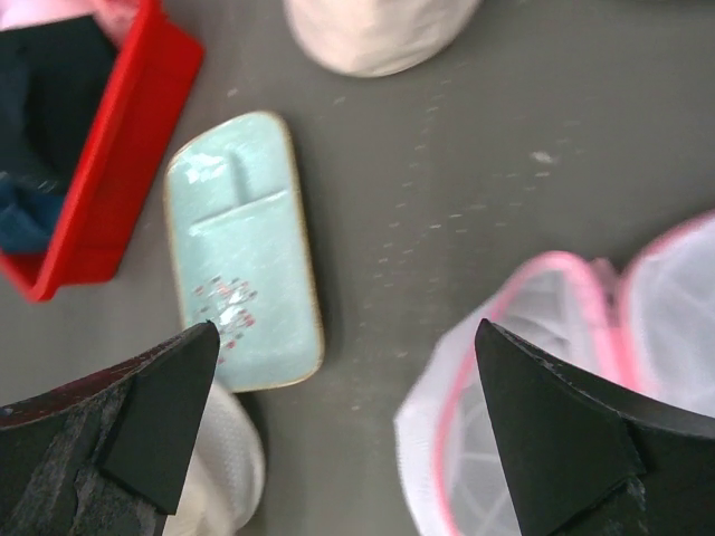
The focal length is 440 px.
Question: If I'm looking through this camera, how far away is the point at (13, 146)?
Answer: The point at (13, 146) sits about 36.8 cm away.

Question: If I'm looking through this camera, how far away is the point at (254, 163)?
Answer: The point at (254, 163) sits about 36.8 cm away.

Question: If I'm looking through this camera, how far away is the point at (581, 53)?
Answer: The point at (581, 53) sits about 26.8 cm away.

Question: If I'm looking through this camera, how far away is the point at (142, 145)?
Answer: The point at (142, 145) sits about 39.9 cm away.

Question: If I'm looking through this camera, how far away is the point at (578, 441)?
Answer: The point at (578, 441) sits about 8.3 cm away.

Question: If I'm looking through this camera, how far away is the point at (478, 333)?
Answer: The point at (478, 333) sits about 14.7 cm away.

